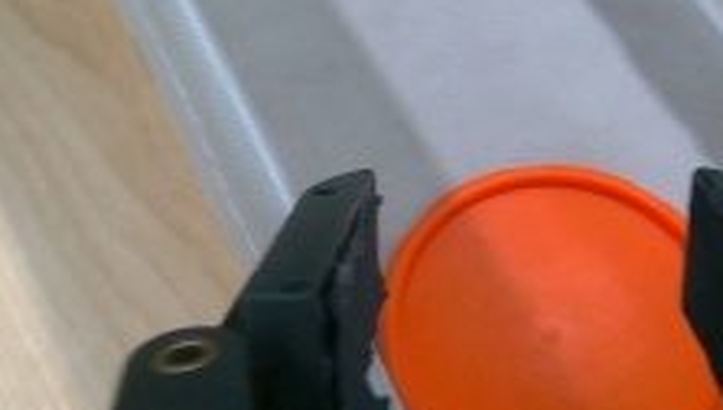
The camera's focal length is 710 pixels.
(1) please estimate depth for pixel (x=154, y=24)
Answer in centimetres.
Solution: ~14.6 cm
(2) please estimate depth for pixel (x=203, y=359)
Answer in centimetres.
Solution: ~7.1 cm
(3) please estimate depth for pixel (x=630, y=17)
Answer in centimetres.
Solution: ~35.8 cm
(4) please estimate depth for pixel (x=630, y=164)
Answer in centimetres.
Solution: ~33.0 cm
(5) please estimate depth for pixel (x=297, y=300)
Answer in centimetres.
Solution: ~7.3 cm
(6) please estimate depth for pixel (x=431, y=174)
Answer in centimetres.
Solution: ~33.0 cm
